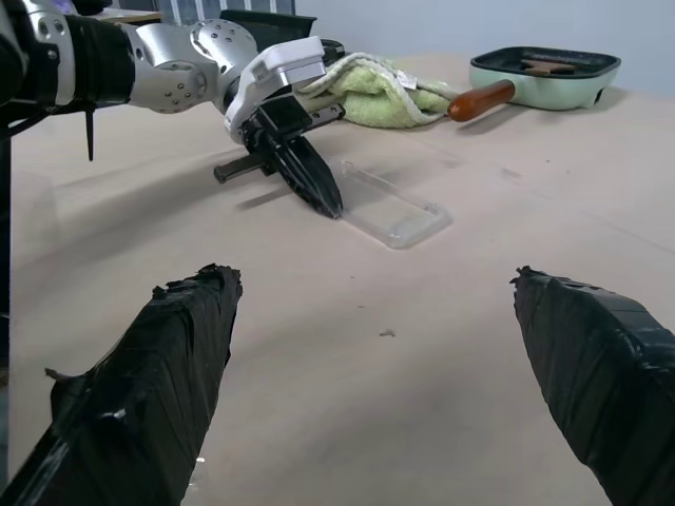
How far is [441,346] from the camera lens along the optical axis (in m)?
0.214

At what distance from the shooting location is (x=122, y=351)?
0.063 meters

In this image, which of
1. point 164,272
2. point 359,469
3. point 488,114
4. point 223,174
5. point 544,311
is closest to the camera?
point 544,311

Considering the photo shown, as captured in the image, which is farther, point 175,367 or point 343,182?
point 343,182

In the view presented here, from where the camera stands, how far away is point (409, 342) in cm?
21.7

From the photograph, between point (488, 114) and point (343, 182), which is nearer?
point (343, 182)

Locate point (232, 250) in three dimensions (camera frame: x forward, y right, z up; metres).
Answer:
(0.290, -0.070, 0.001)

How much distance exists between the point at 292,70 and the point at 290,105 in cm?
4.3

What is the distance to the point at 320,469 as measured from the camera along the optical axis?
0.546 ft

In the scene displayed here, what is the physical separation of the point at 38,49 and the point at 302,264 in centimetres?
20.6

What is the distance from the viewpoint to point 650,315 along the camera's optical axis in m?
0.069

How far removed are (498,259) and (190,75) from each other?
0.870ft

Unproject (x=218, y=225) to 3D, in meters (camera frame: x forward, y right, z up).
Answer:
(0.316, -0.087, 0.021)

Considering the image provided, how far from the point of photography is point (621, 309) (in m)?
0.071

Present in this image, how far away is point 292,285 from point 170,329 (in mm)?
190

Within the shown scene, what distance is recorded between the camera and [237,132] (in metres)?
0.339

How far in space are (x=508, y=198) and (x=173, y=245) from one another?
0.858 feet

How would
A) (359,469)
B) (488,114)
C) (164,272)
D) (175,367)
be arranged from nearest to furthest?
(175,367) → (359,469) → (164,272) → (488,114)

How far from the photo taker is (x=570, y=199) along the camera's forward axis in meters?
0.328

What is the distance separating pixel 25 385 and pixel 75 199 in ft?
0.664

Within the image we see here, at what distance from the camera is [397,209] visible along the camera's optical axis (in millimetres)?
325

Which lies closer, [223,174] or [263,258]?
[263,258]

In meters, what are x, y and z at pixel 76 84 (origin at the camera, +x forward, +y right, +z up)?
(0.272, -0.170, 0.111)
